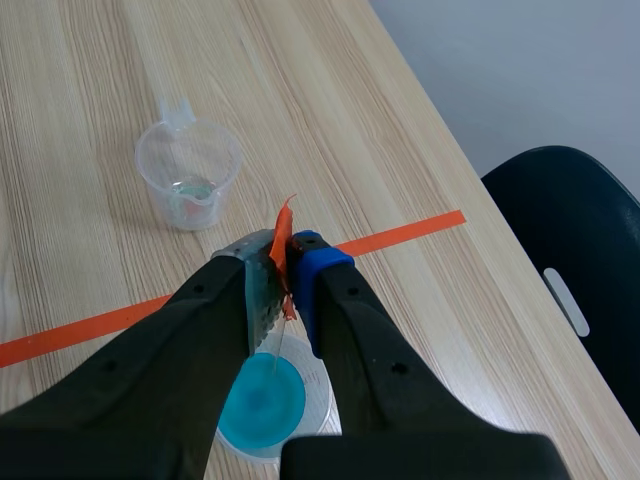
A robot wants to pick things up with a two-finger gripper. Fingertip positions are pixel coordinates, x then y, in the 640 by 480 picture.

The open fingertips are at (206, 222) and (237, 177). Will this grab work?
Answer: No

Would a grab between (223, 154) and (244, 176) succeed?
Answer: No

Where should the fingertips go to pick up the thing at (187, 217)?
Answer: [[217, 166], [250, 165]]

